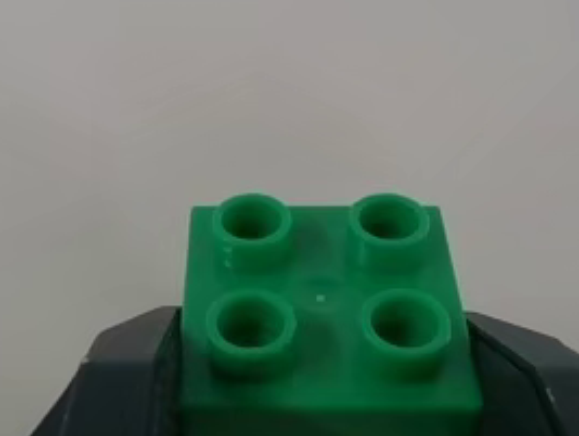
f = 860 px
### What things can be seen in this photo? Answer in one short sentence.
A green toy brick, two dark gripper fingers and a plain pale grey surface.

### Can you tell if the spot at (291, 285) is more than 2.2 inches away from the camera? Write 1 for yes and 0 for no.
1

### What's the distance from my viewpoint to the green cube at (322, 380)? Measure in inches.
About 3.4 inches from the camera.

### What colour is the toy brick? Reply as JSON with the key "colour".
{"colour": "green"}

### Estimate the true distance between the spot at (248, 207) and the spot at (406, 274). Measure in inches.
Approximately 0.8 inches.

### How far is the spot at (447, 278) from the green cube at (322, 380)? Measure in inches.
Around 0.8 inches.

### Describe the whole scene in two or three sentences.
A green toy brick with four round, hollow studs on top sits between two dark gripper fingers at the bottom of the view. Behind it is a plain, pale grey surface with nothing else on it.

